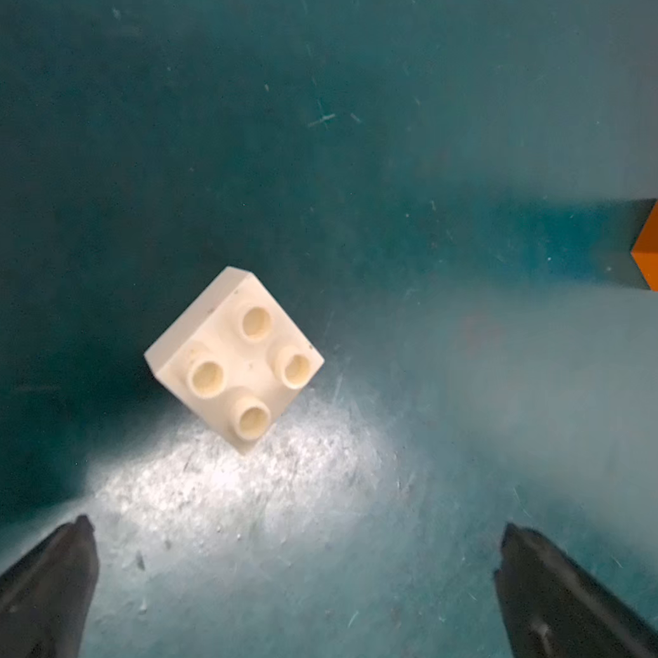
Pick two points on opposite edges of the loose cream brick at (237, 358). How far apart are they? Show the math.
True size ~ 3.0 cm
Opposite edges: (190, 409), (283, 311)
Size in the image = sqrt((283 - 190)**2 + (409 - 311)**2) = 135 px
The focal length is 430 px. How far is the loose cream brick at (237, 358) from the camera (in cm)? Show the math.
Depth = focal length * true size / size in the image = 430 * 3.0 / 135 = 9.6 cm
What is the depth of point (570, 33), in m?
0.162
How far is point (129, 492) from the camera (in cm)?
11.4
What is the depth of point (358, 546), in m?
0.152
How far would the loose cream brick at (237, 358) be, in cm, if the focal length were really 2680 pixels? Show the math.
Depth = focal length * true size / size in the image = 2680 * 3.0 / 135 = 59.6 cm
